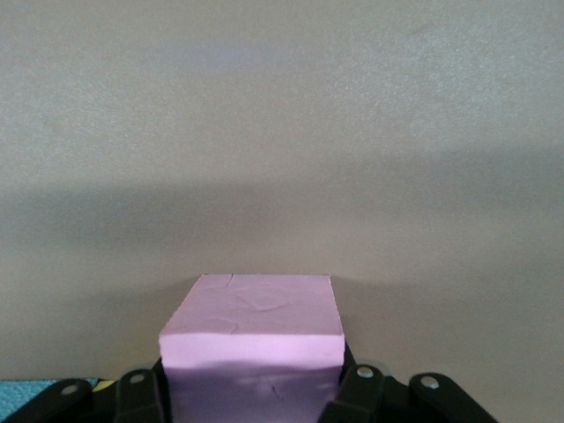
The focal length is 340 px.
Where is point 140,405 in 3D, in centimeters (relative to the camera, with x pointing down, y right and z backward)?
(5.3, -3.9, -9.3)

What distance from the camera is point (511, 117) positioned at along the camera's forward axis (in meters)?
0.15

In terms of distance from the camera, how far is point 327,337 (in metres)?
0.11

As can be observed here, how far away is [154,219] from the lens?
0.16 meters

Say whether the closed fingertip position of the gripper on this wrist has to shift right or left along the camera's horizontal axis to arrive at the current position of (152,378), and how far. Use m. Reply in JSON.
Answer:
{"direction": "left", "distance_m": 0.032}

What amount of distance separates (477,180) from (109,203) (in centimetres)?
17.4

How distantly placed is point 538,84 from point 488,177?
1.77 inches

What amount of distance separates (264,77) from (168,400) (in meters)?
0.13

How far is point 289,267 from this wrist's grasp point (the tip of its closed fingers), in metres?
0.04

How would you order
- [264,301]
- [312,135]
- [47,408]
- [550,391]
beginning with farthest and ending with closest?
[550,391] > [312,135] > [264,301] > [47,408]

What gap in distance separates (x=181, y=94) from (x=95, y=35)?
0.145 feet

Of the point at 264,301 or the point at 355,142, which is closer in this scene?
the point at 264,301

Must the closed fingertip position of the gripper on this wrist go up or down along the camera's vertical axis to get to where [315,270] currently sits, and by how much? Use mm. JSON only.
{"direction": "up", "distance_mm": 32}

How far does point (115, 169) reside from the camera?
159 mm

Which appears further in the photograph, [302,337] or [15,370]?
[15,370]

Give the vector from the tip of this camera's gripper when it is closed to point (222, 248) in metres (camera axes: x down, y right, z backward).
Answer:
(-0.042, -0.019, -0.002)

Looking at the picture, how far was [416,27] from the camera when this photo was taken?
5.74 inches

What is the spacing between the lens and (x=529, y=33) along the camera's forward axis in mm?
146

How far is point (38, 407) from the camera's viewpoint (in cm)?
9.6

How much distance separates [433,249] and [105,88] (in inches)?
6.70

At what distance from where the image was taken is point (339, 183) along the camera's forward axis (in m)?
0.16

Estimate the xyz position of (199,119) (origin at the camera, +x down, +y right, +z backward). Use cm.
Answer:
(-4.2, -3.8, -15.4)

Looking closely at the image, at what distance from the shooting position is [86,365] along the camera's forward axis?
18.0 centimetres

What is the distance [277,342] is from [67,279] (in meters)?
0.12

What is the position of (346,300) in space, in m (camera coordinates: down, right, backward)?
(0.044, 0.031, -0.170)

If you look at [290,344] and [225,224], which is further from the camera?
[225,224]

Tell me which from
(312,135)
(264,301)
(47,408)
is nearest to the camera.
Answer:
(47,408)
